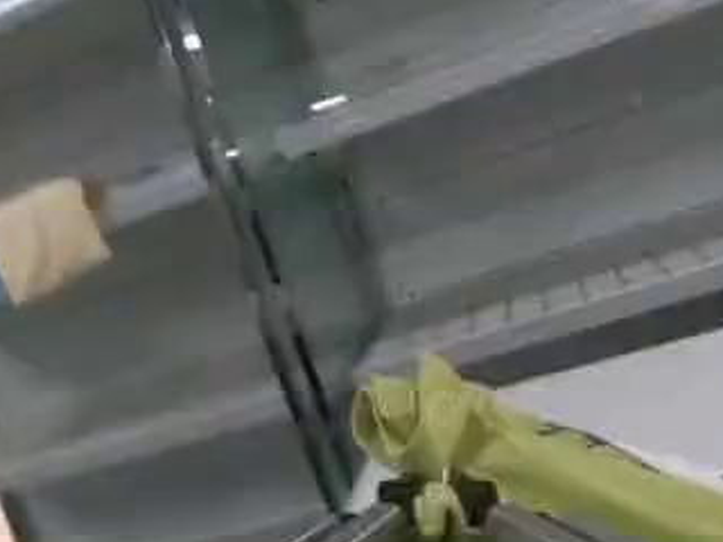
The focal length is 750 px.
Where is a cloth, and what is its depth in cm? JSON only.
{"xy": [44, 235], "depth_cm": 113.7}
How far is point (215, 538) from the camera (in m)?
1.609
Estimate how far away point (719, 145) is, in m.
1.301
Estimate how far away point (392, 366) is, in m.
1.103
